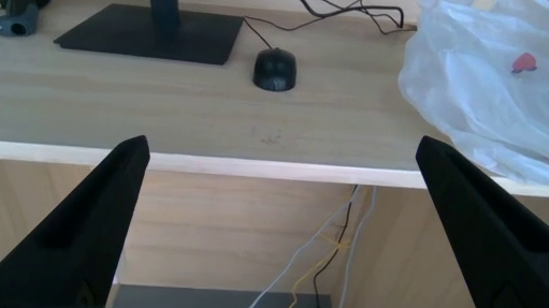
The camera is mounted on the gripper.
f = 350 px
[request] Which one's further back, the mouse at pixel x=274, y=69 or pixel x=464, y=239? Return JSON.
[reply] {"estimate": "mouse at pixel x=274, y=69"}
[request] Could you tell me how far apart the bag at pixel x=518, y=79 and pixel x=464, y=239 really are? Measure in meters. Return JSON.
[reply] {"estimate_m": 0.268}
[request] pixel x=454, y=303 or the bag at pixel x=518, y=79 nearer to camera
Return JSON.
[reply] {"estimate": "bag at pixel x=518, y=79"}
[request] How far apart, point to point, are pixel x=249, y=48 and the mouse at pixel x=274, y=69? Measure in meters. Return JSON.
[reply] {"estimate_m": 0.124}
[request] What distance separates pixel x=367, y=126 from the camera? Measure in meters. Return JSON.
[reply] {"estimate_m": 0.378}
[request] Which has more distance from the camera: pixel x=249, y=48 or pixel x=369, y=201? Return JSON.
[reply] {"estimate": "pixel x=369, y=201"}
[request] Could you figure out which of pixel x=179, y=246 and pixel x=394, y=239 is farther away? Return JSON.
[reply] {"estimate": "pixel x=179, y=246"}
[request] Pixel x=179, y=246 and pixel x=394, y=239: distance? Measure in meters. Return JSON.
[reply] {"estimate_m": 0.649}
